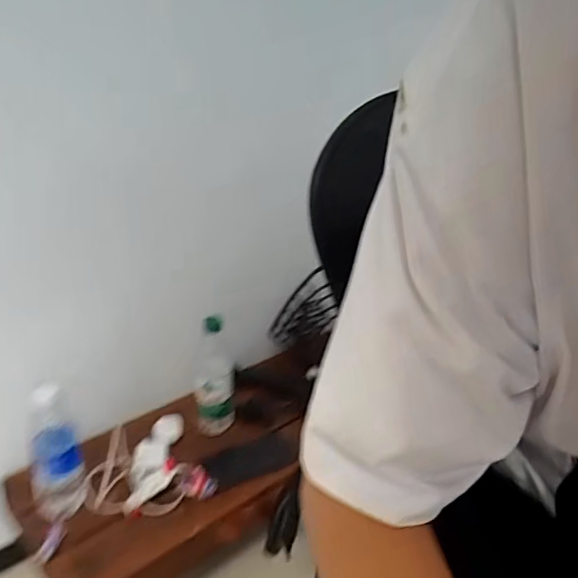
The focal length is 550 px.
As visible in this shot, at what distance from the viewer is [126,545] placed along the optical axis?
776 mm

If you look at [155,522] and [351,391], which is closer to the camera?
[351,391]

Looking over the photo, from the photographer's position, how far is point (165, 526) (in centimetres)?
80.8

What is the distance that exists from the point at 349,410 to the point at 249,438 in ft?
2.528

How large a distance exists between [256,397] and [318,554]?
78.4 centimetres

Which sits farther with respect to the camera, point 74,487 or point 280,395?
point 280,395

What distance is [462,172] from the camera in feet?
0.729

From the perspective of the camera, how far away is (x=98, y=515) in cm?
80.5

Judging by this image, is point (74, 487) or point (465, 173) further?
point (74, 487)

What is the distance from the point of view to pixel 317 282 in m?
1.222

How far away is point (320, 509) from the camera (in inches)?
11.60

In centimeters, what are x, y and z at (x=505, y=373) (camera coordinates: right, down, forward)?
(9.4, 3.7, 23.8)

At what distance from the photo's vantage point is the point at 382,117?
0.605 m

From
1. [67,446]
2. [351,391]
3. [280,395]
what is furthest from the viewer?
[280,395]

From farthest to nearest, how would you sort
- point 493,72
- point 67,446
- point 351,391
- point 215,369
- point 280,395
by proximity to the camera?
point 280,395, point 215,369, point 67,446, point 351,391, point 493,72

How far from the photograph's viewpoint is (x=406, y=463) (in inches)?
10.31

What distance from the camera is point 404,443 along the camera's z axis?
255 mm

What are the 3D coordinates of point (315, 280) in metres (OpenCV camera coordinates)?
(0.058, -0.018, 1.217)

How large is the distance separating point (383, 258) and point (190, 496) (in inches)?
28.08

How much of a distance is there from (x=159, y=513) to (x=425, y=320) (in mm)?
714

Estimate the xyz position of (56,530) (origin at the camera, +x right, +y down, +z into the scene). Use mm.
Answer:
(-321, 333, 760)

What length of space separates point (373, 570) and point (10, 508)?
0.840m

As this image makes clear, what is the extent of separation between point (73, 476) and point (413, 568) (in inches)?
25.96
